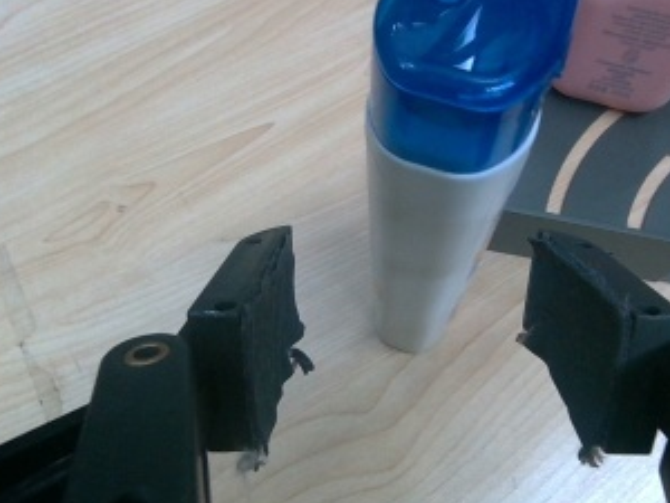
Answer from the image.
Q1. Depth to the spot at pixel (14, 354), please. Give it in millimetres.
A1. Approximately 235 millimetres

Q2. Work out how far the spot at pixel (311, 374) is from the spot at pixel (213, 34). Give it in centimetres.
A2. Approximately 22.1 centimetres

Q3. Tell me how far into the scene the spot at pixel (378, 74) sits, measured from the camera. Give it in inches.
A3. Approximately 3.1 inches

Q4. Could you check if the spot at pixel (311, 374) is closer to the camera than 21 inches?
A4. Yes

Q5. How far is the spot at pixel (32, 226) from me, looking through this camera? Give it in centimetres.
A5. Approximately 26.3 centimetres

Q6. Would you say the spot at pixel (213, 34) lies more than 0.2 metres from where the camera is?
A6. Yes

